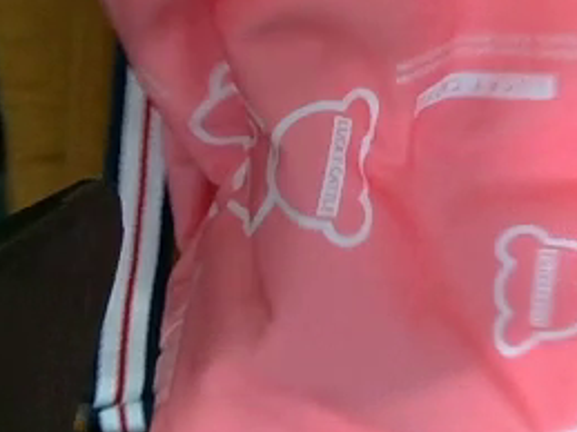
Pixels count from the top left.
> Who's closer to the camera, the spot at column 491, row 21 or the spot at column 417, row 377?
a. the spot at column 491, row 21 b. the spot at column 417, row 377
a
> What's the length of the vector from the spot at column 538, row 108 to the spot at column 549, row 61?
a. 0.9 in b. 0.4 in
b
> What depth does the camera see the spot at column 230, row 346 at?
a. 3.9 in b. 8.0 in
b
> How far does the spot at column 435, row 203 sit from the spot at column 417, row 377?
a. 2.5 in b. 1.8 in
b
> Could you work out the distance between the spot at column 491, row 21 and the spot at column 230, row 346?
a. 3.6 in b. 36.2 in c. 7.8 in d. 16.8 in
a
